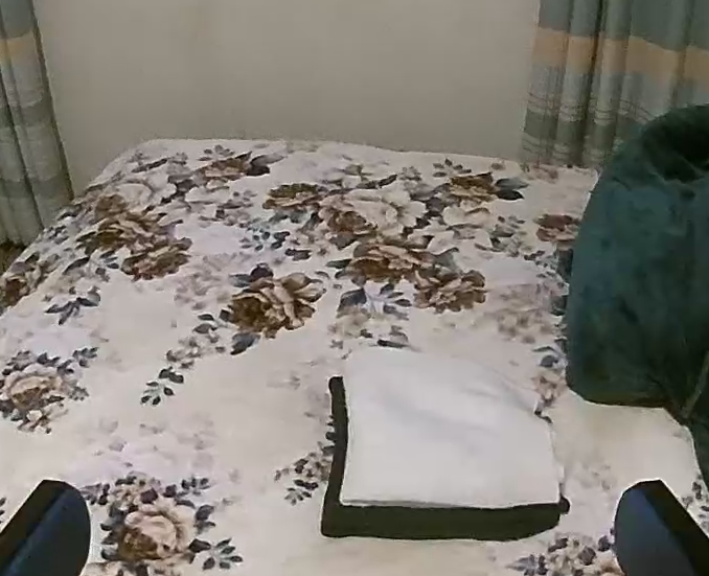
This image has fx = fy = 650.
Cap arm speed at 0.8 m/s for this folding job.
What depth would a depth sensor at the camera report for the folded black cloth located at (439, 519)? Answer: 77 cm
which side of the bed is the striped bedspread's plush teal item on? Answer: Right side, but the bedspread is floral, not striped.
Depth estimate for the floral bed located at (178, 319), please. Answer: 111 cm
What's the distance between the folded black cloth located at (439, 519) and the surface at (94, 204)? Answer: 114 cm
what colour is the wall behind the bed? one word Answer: beige
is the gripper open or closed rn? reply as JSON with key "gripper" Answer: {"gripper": "open"}
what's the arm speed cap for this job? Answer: 0.8 m/s
